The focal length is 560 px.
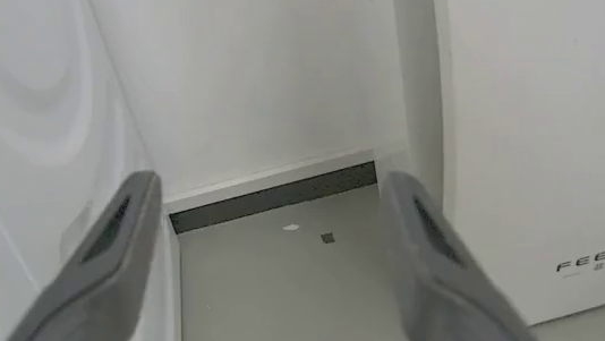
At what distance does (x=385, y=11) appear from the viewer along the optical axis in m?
0.461

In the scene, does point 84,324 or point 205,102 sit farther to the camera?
point 205,102

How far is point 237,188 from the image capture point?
860 millimetres

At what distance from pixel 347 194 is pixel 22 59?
582mm

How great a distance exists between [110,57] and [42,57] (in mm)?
299

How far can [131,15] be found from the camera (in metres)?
0.707

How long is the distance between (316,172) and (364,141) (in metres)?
0.087

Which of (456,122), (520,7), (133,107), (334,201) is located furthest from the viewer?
(334,201)

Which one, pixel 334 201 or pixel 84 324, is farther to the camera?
pixel 334 201

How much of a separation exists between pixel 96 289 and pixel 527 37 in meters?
0.403

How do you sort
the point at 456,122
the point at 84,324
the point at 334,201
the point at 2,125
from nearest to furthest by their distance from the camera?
the point at 84,324, the point at 2,125, the point at 456,122, the point at 334,201

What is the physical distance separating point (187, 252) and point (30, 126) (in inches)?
19.66

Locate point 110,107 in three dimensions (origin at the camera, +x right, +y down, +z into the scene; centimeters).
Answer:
(-22.7, -7.5, 64.2)

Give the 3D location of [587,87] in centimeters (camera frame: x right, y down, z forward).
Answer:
(22.2, -6.5, 44.8)

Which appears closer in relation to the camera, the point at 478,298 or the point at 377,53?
the point at 478,298

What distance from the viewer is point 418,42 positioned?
17.83 inches

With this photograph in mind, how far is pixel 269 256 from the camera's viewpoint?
2.654ft

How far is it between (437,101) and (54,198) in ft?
1.045

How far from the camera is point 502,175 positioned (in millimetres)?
483

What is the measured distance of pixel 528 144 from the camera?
1.537 ft

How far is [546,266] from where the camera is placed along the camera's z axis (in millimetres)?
567

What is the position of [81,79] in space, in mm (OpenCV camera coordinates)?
(-221, -91, 539)

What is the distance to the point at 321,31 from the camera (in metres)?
0.764
